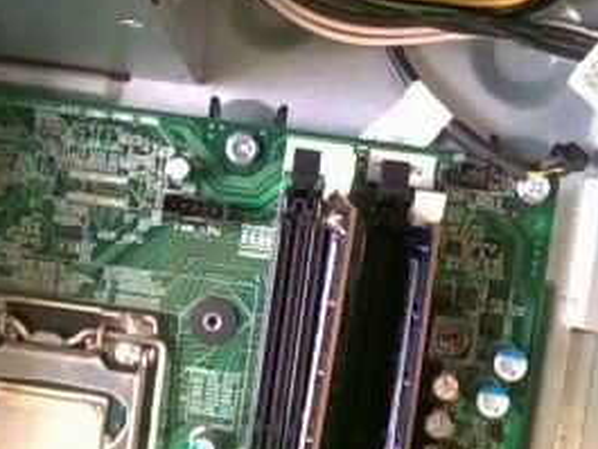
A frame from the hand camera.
What's the distance from my viewpoint to the surface at <594, 66> in cm? Answer in JSON.
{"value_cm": 19.9}
the camera and the surface at <411, 161> more than 10 cm apart? Answer in JSON.
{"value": true}
Along the viewing direction, how far away is the surface at <488, 174> in cm? Answer in JSON.
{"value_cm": 22.3}
For the log: distance between the surface at <594, 66> and the surface at <265, 432> in cm? Answer in JSON.
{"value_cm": 11.3}
Guess how far the surface at <165, 420> is from the lens. Give it in cm. Answer in JSON.
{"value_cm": 22.2}
